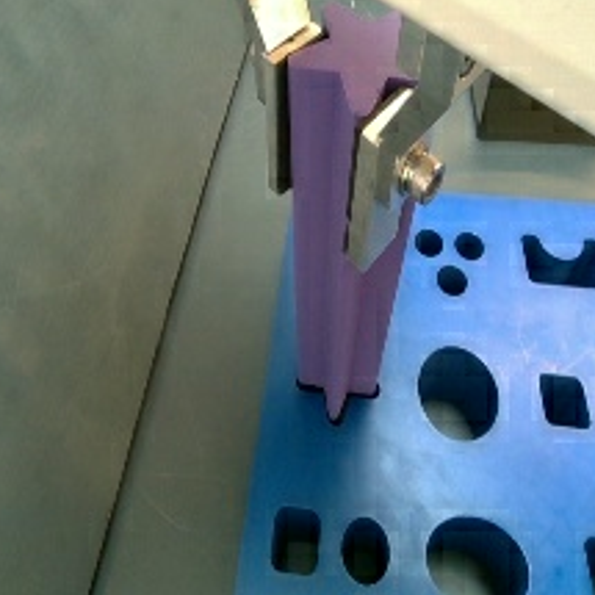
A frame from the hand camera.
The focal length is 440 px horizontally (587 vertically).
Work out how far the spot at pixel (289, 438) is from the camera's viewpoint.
235mm
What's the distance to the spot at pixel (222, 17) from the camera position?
479mm
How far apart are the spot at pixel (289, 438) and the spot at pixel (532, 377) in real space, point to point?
139mm
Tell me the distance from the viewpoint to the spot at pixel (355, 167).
125mm
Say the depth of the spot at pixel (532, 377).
241mm
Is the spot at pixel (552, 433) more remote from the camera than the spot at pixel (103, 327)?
no
